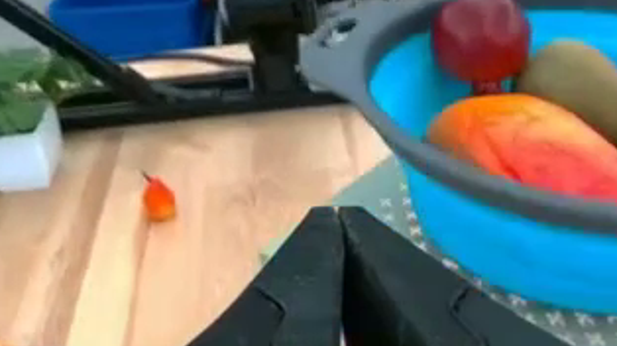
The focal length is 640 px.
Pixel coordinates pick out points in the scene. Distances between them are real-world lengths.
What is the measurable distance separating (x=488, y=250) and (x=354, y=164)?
14.60 inches

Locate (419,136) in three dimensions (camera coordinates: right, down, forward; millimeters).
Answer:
(54, -18, 315)

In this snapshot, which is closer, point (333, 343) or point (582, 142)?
point (333, 343)

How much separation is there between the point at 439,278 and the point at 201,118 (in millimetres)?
643

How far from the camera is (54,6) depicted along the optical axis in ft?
7.56

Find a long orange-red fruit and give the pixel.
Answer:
(535,146)

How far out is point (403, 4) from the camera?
1.053 ft

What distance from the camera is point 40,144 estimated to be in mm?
577

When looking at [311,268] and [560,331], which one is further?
[560,331]

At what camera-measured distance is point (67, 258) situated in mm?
530

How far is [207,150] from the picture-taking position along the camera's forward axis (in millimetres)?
651

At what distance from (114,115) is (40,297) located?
0.26 meters

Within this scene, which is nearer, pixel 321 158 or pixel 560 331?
pixel 560 331

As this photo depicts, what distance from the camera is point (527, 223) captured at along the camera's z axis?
21.3 centimetres

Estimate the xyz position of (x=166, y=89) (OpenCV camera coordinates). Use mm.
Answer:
(-160, -94, 697)

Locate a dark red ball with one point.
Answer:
[484, 32]

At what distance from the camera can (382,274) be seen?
0.08 meters

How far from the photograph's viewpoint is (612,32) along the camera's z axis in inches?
13.09

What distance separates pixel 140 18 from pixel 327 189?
1792 mm
